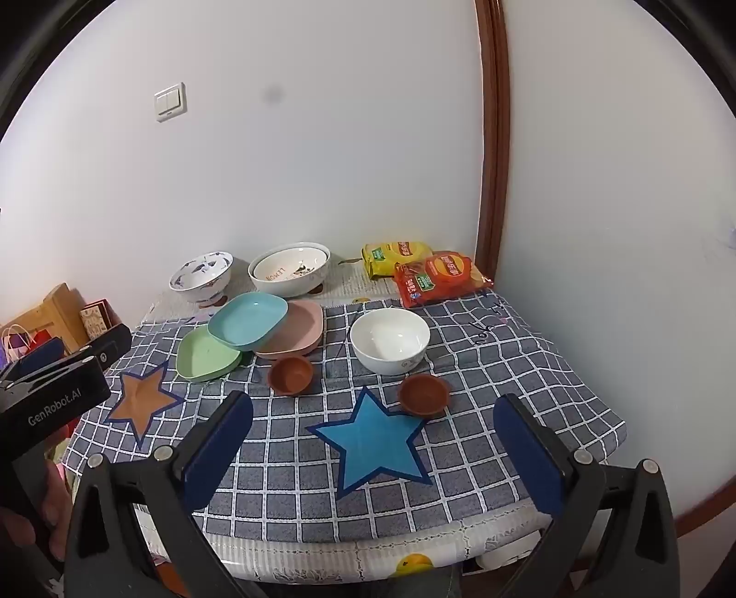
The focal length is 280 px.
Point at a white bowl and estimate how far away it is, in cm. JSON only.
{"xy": [390, 341], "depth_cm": 47.3}
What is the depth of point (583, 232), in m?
0.421
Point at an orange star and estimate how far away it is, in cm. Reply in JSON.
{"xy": [140, 398], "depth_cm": 37.4}
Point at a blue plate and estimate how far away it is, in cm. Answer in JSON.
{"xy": [249, 320], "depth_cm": 50.6}
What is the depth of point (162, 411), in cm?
36.8
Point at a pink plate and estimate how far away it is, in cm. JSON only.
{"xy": [299, 331], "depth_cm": 52.6}
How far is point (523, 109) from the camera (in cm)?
46.9
